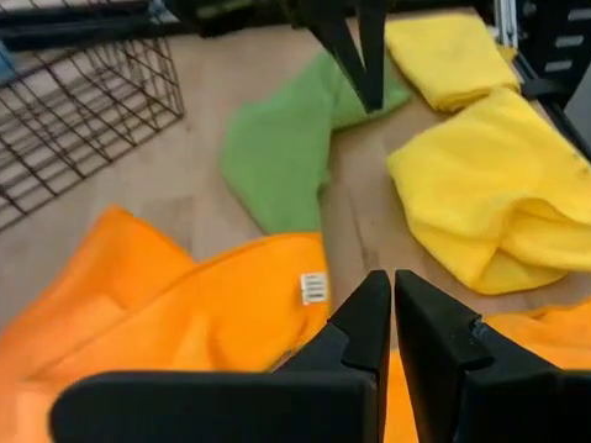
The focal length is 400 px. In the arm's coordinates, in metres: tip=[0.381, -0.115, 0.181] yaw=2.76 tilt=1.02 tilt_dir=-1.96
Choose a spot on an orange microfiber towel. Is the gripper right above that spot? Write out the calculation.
Orange microfiber towel: at (141, 310)
Where the gripper would land: (367, 438)
Error right in the image ≈ -0.146 m
Error up in the image ≈ 0.063 m
Image right, in the arm's axes = (cos(yaw), sin(yaw)) = (cos(2.76), sin(2.76)) = (-0.928, 0.372)
Image up, in the arm's axes = (-sin(yaw), cos(yaw)) = (-0.372, -0.928)
Move = error right × image right + error up × image up = -0.146 × (-0.928, 0.372) + 0.063 × (-0.372, -0.928) = (0.112, -0.113) m
New position = tip + move = (0.381, -0.115) + (0.112, -0.113) = (0.493, -0.228) m
Length of the move = √(0.112² + (-0.113)²) = 0.159 m
Lined up (within 0.02 m)? 0.159 ≥ 0.02, so no
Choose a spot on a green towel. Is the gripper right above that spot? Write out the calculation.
Green towel: at (274, 153)
Where the gripper would land: (367, 438)
Error right in the image ≈ -0.078 m
Error up in the image ≈ 0.212 m
Image right, in the arm's axes = (cos(yaw), sin(yaw)) = (cos(2.76), sin(2.76)) = (-0.928, 0.372)
Image up, in the arm's axes = (-sin(yaw), cos(yaw)) = (-0.372, -0.928)
Move = error right × image right + error up × image up = -0.078 × (-0.928, 0.372) + 0.212 × (-0.372, -0.928) = (-0.006, -0.226) m
New position = tip + move = (0.381, -0.115) + (-0.006, -0.226) = (0.375, -0.341) m
Length of the move = √((-0.006)² + (-0.226)²) = 0.226 m
Lined up (within 0.02 m)? 0.226 ≥ 0.02, so no
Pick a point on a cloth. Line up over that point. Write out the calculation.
Cloth: at (518, 216)
Where the gripper would land: (367, 438)
Error right in the image ≈ 0.116 m
Error up in the image ≈ 0.139 m
Image right, in the arm's axes = (cos(yaw), sin(yaw)) = (cos(2.76), sin(2.76)) = (-0.928, 0.372)
Image up, in the arm's axes = (-sin(yaw), cos(yaw)) = (-0.372, -0.928)
Move = error right × image right + error up × image up = 0.116 × (-0.928, 0.372) + 0.139 × (-0.372, -0.928) = (-0.159, -0.086) m
New position = tip + move = (0.381, -0.115) + (-0.159, -0.086) = (0.222, -0.201) m
Length of the move = √((-0.159)² + (-0.086)²) = 0.181 m
Lined up before the move (within 0.02 m)? 0.181 ≥ 0.02, so no
